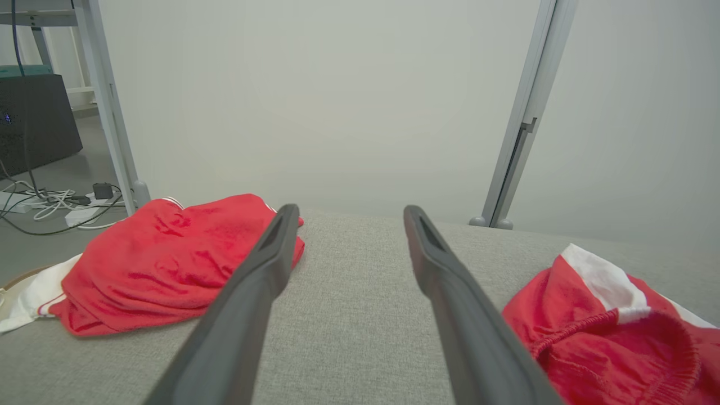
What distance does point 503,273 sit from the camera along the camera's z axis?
1.038 ft

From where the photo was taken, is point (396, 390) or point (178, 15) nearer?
point (396, 390)

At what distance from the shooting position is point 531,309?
0.799ft

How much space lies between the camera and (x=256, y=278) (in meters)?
0.072

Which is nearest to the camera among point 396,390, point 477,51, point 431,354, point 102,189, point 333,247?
point 396,390

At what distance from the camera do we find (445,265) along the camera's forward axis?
0.076 m

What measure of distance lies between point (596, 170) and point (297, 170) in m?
0.721

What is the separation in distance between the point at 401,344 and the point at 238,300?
0.200 meters

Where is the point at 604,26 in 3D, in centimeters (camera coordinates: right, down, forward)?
(48.0, -33.4, 51.6)

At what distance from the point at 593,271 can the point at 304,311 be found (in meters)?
0.277

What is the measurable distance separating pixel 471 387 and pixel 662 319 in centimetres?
22.7

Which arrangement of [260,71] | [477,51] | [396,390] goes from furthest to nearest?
[260,71] > [477,51] > [396,390]

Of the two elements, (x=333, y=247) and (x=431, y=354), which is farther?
(x=333, y=247)

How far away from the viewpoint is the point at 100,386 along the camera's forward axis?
18.7 centimetres

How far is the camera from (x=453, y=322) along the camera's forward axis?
0.064m

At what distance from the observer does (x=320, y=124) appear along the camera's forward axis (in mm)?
660

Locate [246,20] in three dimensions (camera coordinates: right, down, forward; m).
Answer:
(-0.243, -0.377, 0.580)

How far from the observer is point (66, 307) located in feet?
0.760

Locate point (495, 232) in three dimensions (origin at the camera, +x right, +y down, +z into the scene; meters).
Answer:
(0.206, 0.055, 0.418)

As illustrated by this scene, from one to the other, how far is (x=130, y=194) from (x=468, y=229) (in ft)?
3.168

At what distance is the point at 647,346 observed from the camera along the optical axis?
0.178m

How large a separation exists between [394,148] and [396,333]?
0.490 m

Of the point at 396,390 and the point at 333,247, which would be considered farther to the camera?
the point at 333,247
